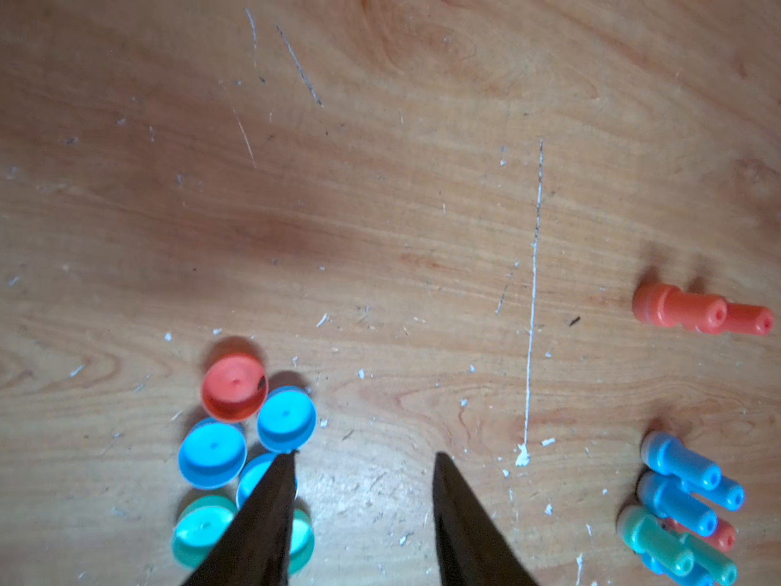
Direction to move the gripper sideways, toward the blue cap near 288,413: left.
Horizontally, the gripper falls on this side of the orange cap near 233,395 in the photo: right
